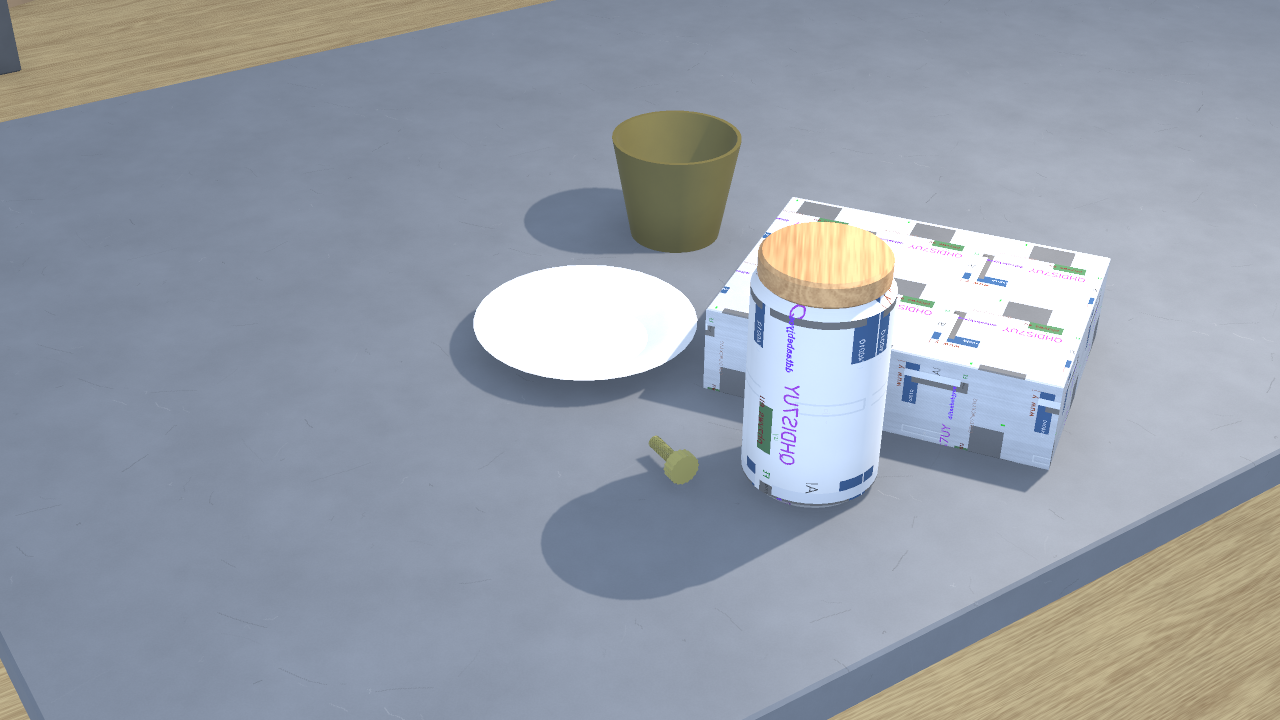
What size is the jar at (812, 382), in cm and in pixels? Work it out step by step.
Real size ≈ 15.8 cm
Endpoints: (799, 506), (831, 222)
Apparent size = √((831 - 799)² + (506 - 222)²) = 286 px
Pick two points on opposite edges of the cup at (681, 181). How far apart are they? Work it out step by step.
Real size ≈ 7.7 cm
Endpoints: (621, 181), (731, 181)
Apparent size = 731 - 621 = 110 px
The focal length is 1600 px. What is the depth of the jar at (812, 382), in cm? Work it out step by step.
Distance from the camera = focal length · real size / apparent size = 1600 · 15.8 / 286 = 88.4 cm
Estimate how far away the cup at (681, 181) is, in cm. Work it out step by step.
Distance from the camera = focal length · real size / apparent size = 1600 · 7.7 / 110 = 112.0 cm
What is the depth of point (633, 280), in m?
1.083
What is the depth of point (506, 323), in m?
1.043
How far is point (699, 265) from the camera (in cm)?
113.2
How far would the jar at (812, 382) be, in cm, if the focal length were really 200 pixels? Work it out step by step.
Distance from the camera = focal length · real size / apparent size = 200 · 15.8 / 286 = 11.0 cm
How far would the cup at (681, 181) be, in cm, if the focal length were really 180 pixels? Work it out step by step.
Distance from the camera = focal length · real size / apparent size = 180 · 7.7 / 110 = 12.6 cm
